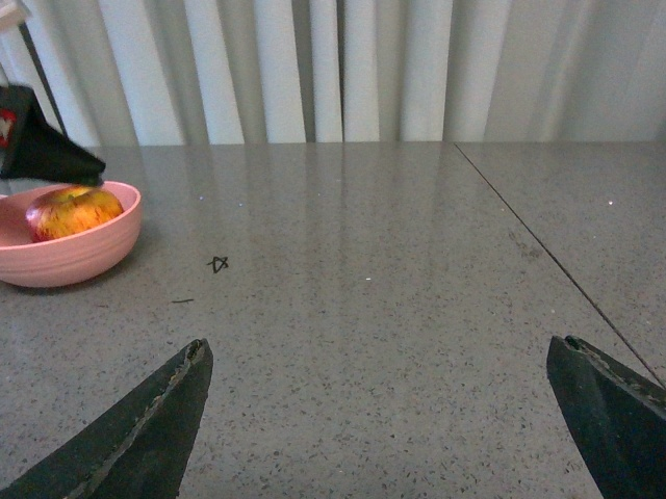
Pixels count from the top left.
How far back from the lens is the apple at pixel [72, 210]? Answer in centimeters. Digits only.
=> 33.2
How far back from the lens is the bowl at pixel [63, 250]? Answer in centimeters. Digits only.
=> 29.8
How far back from the lens is pixel [317, 212]? Answer in centimeters. Digits only.
=> 46.8
